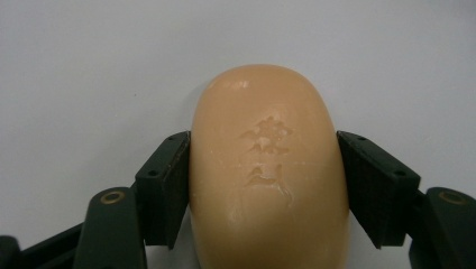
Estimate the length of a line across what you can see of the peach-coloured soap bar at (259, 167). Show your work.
Actual size ~ 5.2 cm
Edges: (190, 167), (341, 167)
Size in the image = 341 - 190 = 151 px
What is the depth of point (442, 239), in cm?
5.2
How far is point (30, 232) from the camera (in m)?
0.099
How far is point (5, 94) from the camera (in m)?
0.122
